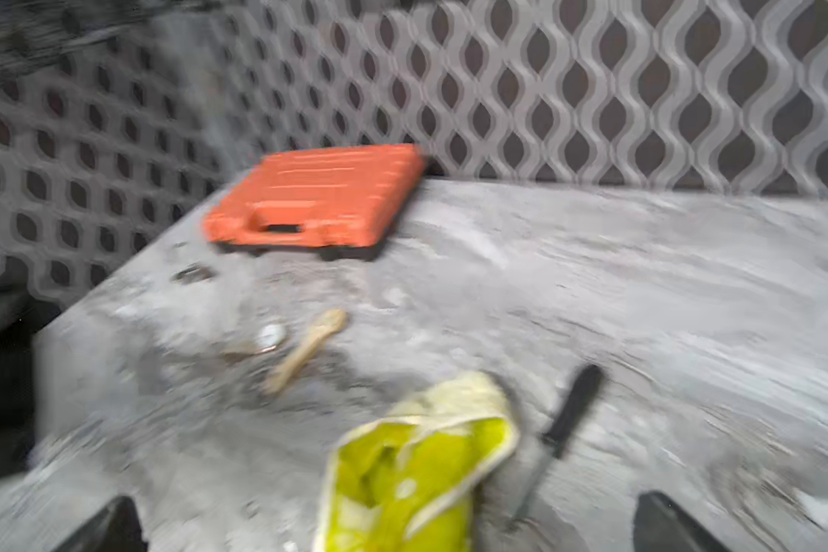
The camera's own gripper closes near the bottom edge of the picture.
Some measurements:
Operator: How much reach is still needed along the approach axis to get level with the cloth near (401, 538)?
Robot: Approximately 5.1 inches.
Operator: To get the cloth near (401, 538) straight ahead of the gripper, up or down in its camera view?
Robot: Should be down.
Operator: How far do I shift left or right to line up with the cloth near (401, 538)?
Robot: Something like 0.2 inches right.
